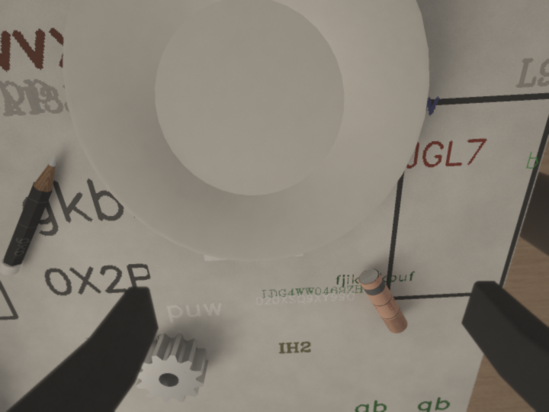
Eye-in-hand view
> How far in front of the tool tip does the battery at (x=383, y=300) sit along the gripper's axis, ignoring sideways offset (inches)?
3.6 in along the approach axis.
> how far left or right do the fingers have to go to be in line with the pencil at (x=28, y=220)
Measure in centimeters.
Looks like 15.4 cm to the left.
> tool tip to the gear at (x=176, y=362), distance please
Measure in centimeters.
Around 17.3 cm, I'd say.
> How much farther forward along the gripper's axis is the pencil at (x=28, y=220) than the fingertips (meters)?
0.096 m or so.
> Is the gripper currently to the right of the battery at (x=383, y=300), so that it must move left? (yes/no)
no
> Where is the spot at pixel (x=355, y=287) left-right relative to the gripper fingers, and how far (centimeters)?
Best guess: 4.7 cm to the right.
